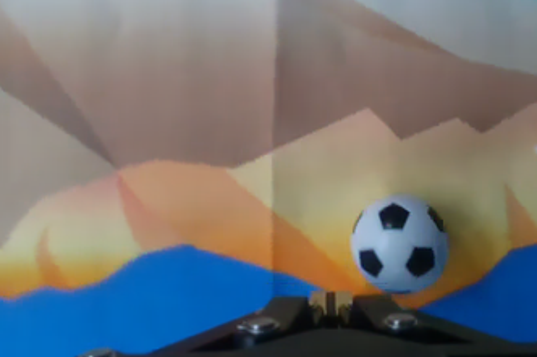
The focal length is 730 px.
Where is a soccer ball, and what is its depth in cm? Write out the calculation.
Location: (398, 238)
Edges: (399, 196), (399, 293)
Size in the image = 293 - 196 = 97 px
Actual size ≈ 3.2 cm
Depth = focal length * actual size / size in the image = 730 * 3.2 / 97 = 24.1 cm
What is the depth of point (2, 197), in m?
0.304
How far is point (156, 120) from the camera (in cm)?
29.2
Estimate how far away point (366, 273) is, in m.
0.250
